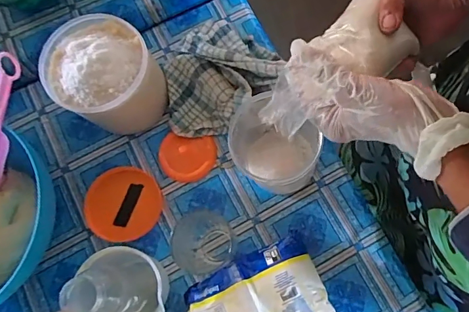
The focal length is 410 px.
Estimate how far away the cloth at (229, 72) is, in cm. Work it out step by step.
Edge pixels: (257, 42), (171, 129)
Physical size ≈ 16.9 cm
Apparent size = √((257 − 171)² + (129 − 42)²) = 122 px
Distance from the camera = focal length × physical size ÷ apparent size = 410 × 16.9 ÷ 122 = 56.8 cm
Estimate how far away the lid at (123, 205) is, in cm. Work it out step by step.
Edge pixels: (83, 205), (164, 205)
Physical size ≈ 11.0 cm
Apparent size = 164 − 83 = 81 px
Distance from the camera = focal length × physical size ÷ apparent size = 410 × 11.0 ÷ 81 = 55.7 cm
